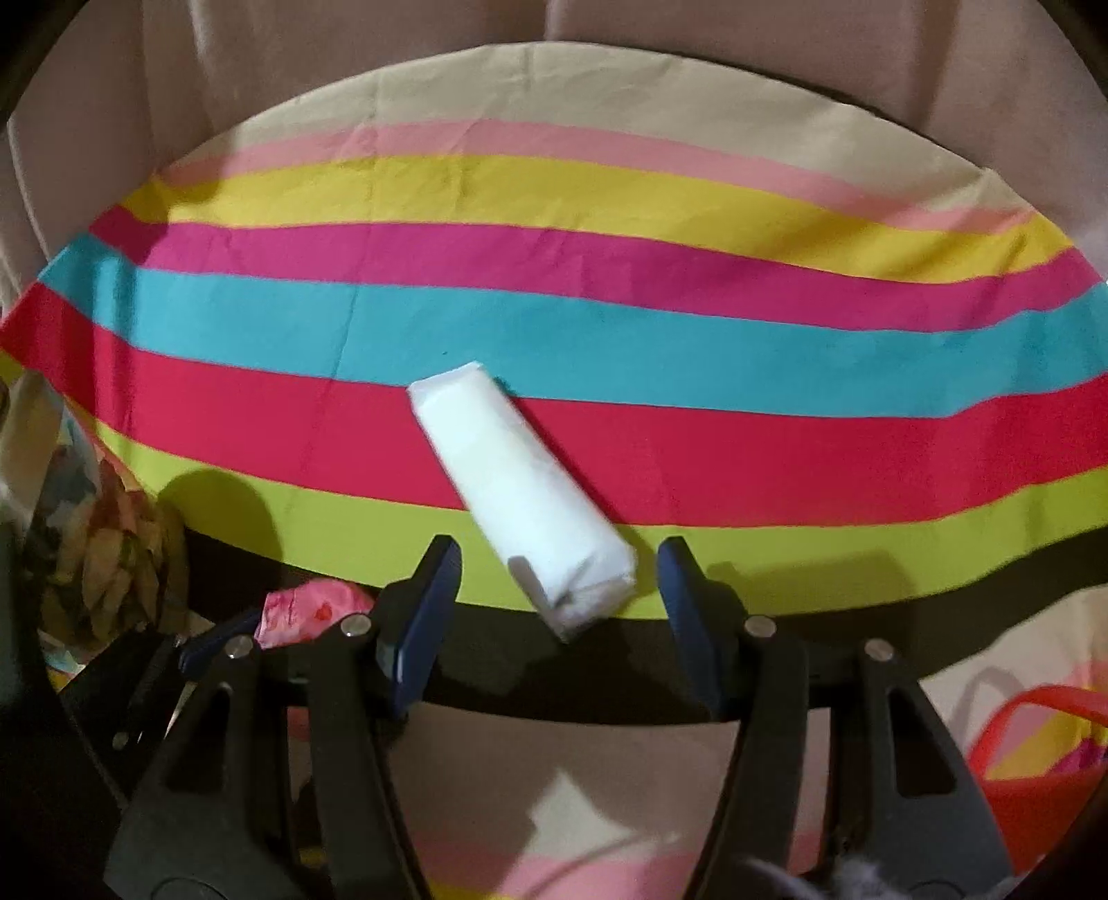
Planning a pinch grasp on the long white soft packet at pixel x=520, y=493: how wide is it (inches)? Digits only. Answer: 1.6
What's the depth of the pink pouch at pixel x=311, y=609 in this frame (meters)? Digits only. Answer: 0.138
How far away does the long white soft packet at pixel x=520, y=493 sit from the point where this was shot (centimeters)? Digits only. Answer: 15.8
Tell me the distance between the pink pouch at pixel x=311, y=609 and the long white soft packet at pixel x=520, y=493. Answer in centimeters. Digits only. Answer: 9.8
